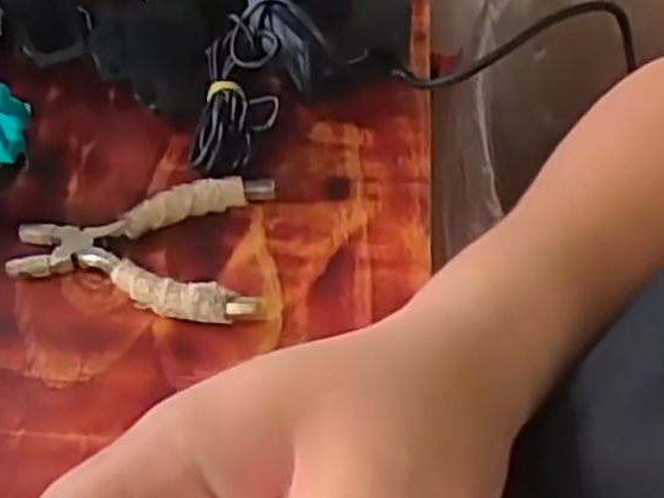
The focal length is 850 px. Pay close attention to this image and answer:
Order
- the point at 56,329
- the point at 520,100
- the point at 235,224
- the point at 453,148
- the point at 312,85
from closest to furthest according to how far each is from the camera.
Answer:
the point at 56,329
the point at 235,224
the point at 312,85
the point at 453,148
the point at 520,100

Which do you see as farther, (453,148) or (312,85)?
(453,148)

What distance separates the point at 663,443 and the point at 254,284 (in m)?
0.258

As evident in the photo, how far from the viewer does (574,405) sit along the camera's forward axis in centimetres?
19.6

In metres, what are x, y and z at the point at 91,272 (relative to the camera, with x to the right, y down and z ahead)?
(-0.118, 0.011, 0.408)

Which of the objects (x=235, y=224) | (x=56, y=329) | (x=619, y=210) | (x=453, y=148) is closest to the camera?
(x=619, y=210)

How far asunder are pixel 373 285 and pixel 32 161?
0.700 feet

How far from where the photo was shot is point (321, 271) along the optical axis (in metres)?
0.410

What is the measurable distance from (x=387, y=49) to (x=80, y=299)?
0.755 ft

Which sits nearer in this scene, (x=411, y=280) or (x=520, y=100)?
(x=411, y=280)

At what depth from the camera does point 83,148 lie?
1.570 feet

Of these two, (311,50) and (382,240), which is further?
(311,50)

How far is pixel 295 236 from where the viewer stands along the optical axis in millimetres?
424

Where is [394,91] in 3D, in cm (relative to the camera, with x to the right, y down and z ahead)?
(3.6, -9.1, 49.7)

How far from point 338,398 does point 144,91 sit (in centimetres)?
34.5

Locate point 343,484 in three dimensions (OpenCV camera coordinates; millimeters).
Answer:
(2, 44, 159)

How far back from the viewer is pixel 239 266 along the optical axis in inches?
15.99

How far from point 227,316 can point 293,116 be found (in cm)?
15.2

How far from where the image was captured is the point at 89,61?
0.515 meters

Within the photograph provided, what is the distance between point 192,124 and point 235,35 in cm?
5.7

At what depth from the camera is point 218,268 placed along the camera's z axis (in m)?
0.415

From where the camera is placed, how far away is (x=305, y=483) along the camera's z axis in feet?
0.531

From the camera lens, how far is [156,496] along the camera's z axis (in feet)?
0.553
